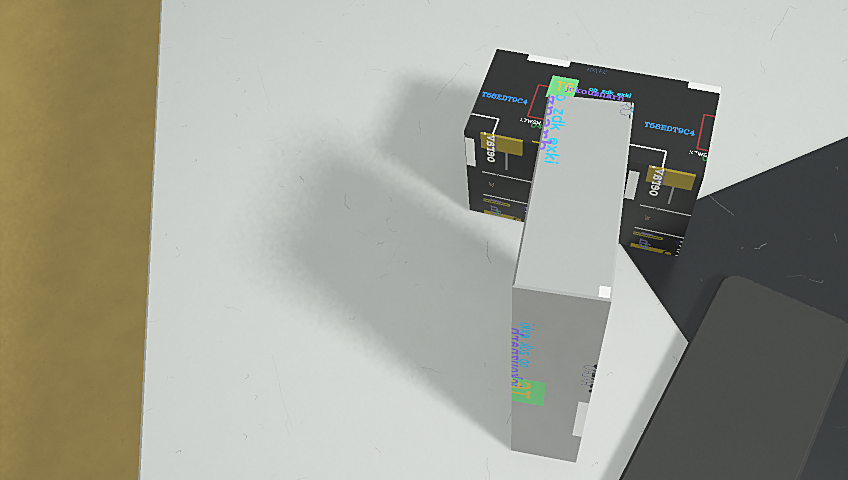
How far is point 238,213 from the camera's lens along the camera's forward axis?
507mm

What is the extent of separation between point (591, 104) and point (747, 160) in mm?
231

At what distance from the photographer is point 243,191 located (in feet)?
1.695

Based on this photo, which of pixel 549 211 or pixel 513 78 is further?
pixel 513 78

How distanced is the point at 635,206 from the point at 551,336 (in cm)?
16.6

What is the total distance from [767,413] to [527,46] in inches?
11.66

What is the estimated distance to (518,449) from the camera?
1.325ft

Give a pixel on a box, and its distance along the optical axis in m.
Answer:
(654, 145), 0.410 m

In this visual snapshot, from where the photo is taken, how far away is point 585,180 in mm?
288

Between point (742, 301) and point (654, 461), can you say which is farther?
point (742, 301)

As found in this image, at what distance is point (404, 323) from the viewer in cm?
45.4

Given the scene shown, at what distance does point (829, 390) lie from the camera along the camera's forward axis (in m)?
0.400

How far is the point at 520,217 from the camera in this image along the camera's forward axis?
47.8 centimetres

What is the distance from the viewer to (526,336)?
296mm

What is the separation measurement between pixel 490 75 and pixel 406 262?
11.9cm

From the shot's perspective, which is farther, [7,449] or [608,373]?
[7,449]

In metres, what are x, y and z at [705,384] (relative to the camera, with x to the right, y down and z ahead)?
(0.144, 0.074, 0.408)

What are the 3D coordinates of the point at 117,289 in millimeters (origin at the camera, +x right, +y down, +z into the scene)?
(-465, 75, 1214)
